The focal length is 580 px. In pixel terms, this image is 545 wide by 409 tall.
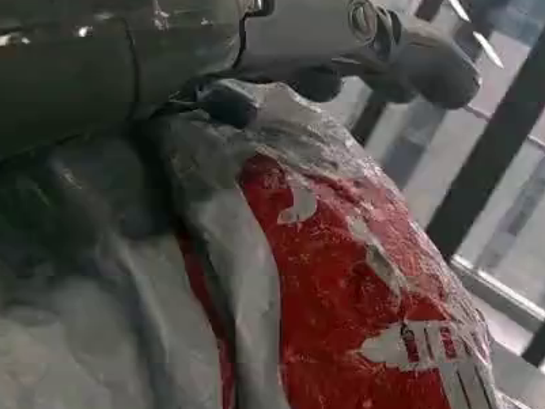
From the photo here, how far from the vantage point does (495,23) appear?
7.932ft

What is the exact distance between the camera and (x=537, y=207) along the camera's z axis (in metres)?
2.329

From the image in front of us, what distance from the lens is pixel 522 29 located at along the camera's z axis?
7.716ft

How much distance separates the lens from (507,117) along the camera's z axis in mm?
2335

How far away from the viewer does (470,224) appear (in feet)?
8.028

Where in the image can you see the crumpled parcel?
(345, 329)
